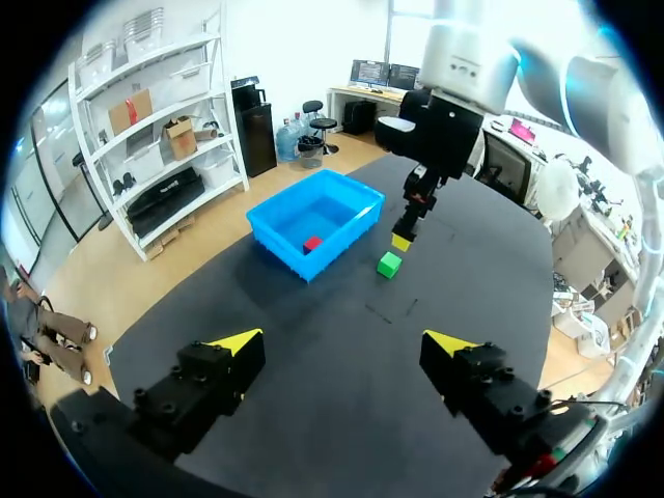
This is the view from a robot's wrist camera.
The range from the camera to the spot at pixel (x=413, y=140) is 195 mm.
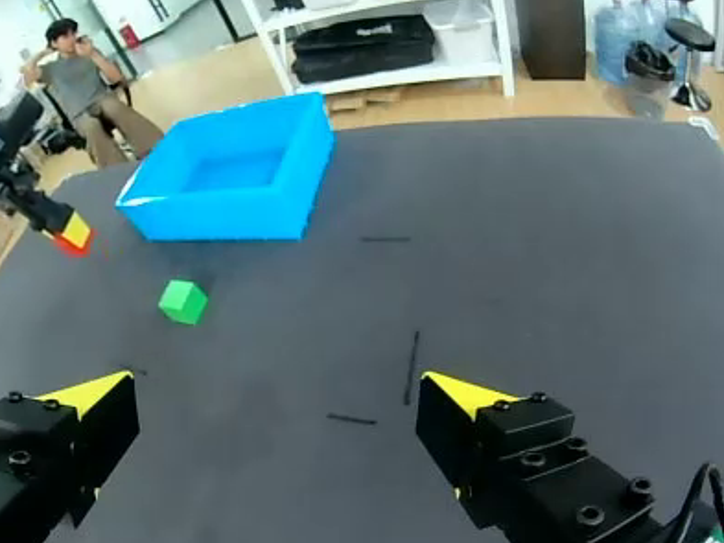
The range from the camera to the spot at pixel (x=487, y=306) is 290 mm.
